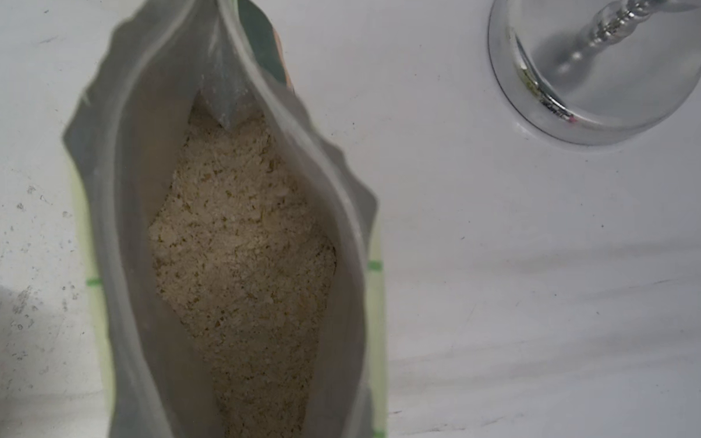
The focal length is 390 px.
The scene depth at the point at (616, 7) is 13 inches.
Of the point at (81, 405) and the point at (598, 285), the one farther from the camera is the point at (598, 285).
The point at (567, 434) sits 12 inches from the camera.
